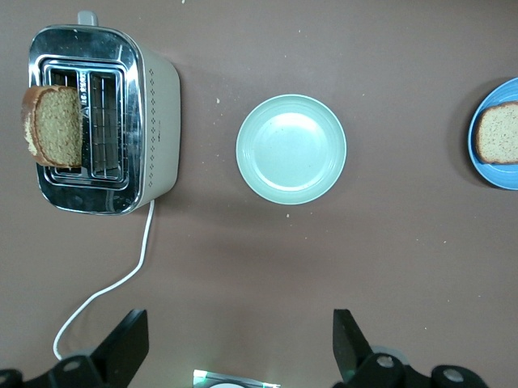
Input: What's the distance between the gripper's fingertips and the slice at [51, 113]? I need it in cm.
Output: 38
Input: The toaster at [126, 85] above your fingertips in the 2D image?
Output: yes
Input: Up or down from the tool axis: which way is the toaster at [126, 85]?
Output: up
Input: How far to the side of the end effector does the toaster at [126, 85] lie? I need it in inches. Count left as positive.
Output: +6
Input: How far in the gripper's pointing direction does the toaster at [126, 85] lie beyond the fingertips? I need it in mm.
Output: 256
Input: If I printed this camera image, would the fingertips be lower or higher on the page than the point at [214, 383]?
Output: higher
